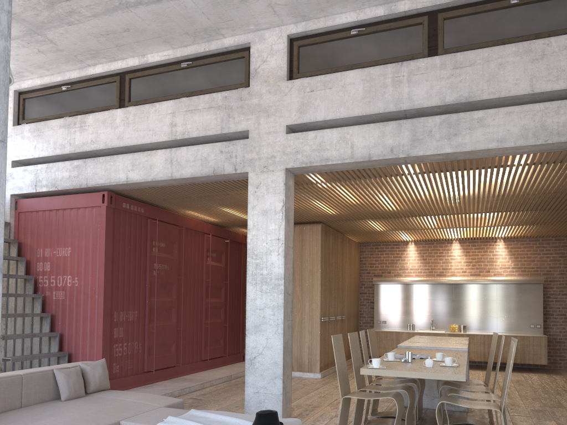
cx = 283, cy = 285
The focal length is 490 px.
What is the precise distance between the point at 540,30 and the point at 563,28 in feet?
0.73

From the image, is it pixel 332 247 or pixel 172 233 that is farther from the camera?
pixel 332 247

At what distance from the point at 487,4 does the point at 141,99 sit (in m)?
4.75

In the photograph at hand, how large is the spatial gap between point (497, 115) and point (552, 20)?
115cm

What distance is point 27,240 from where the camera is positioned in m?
7.94

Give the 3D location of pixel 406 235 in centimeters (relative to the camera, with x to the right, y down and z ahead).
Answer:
(305, -125, 1207)

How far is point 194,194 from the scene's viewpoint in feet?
25.7

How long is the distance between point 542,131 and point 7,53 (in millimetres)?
5264

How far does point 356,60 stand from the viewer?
603cm

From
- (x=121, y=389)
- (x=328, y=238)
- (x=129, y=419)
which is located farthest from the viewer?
(x=328, y=238)

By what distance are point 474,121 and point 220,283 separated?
259 inches

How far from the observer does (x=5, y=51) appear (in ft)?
4.42

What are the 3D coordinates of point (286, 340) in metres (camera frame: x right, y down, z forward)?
(0.04, 0.70, 6.23)

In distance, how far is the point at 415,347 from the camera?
724cm

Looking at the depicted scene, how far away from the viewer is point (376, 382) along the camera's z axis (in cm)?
617

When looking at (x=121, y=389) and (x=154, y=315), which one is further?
(x=154, y=315)

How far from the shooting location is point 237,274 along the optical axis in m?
11.5

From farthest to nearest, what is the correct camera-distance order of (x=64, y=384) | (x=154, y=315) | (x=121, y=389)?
(x=154, y=315)
(x=121, y=389)
(x=64, y=384)

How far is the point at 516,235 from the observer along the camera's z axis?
38.9ft

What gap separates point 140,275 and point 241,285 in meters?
3.83

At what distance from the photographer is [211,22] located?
246 inches

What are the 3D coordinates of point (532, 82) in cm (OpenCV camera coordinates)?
(267, -218, 520)

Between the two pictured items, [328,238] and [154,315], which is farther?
[328,238]
